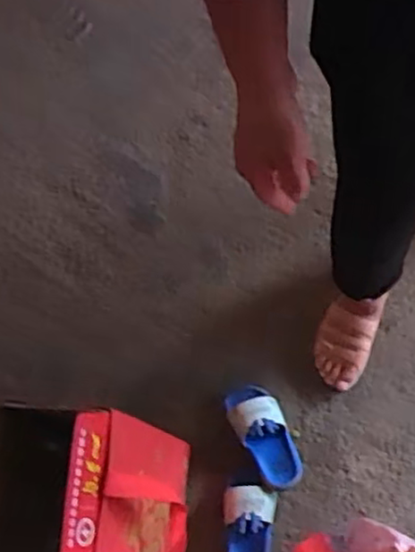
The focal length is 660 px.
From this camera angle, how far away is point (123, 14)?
142.2cm

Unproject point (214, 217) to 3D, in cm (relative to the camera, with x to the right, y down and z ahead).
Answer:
(1.7, -9.7, 126.0)

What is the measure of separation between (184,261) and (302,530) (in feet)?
1.714

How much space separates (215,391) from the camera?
1.165 metres

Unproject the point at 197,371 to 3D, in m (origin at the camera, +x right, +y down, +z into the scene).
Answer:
(-0.017, 0.170, 1.182)

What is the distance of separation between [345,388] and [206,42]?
2.320 ft

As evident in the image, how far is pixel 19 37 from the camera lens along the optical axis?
1.475 m

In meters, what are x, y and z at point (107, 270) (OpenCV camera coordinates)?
(-0.173, -0.002, 1.258)

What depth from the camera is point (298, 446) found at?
43.09 inches

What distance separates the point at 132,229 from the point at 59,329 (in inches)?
8.80

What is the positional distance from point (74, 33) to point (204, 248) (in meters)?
0.500

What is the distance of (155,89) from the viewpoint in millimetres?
1360

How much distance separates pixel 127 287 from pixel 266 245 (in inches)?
10.24

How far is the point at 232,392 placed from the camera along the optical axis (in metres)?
1.141

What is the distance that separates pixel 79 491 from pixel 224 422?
504mm

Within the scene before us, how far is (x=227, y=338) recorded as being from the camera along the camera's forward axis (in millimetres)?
1195

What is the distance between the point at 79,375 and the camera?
1.187 m

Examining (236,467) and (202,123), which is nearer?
(236,467)

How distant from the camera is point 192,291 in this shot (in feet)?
4.043
